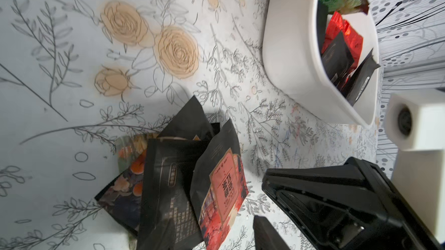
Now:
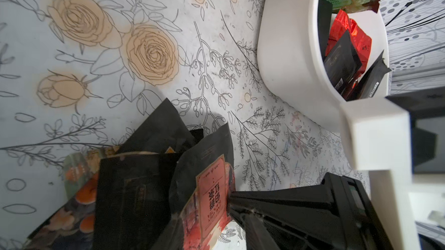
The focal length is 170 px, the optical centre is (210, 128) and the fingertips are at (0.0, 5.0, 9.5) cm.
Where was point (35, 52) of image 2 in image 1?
[92, 51]
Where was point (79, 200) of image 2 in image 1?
[133, 170]
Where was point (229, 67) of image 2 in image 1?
[239, 63]
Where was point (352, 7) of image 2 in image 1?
[345, 9]
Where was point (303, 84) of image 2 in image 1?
[303, 78]
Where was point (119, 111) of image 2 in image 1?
[153, 100]
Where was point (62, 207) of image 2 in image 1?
[121, 174]
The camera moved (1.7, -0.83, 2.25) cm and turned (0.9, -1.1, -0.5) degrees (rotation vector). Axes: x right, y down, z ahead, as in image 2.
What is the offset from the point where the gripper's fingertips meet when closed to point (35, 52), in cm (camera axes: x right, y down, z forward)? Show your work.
Same point in image 1: (92, 51)
Lens distortion: small
Corrected for the turn = (92, 51) rotated by (-0.9, 1.1, 0.5) degrees = (98, 54)
Disparity in x = 98 − 35 = 63 px
Pixels from centre = 98 − 210 = -112 px
Depth = (focal length × move right − pixels from centre × move ahead) / disparity = (170 × 1.7 − (-112) × 2.25) / 63 = (289 − (-252)) / 63 = 541 / 63 = 8.6 cm
Right of the camera ≈ -8.9 cm
Down from the camera ≈ -3.6 cm
From the fingertips = (right, down, depth) − fingertips = (-8.9, -3.6, 8.6) − (0.0, 5.0, 9.5) = (-8.9, -8.6, -0.9) cm
Between the fingers? no
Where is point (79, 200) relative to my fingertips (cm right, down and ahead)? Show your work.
Same point in image 1: (133, 170)
Lens distortion: small
Corrected for the turn = (133, 170) rotated by (-0.9, 1.1, 0.5) degrees = (136, 172)
Disparity in x = 136 − 79 = 57 px
Pixels from centre = 136 − 210 = -74 px
Depth = (focal length × move right − pixels from centre × move ahead) / disparity = (170 × 1.7 − (-74) × 2.25) / 57 = (289 − (-166.5)) / 57 = 455.5 / 57 = 8.0 cm
Right of the camera ≈ -6.2 cm
Down from the camera ≈ 3.2 cm
From the fingertips = (right, down, depth) − fingertips = (-6.2, 3.2, 8.0) − (0.0, 5.0, 9.5) = (-6.2, -1.8, -1.5) cm
Between the fingers? no
